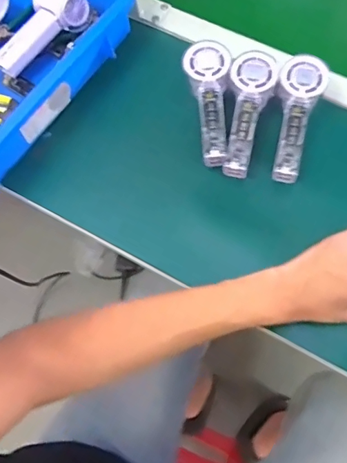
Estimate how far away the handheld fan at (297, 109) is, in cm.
54.9
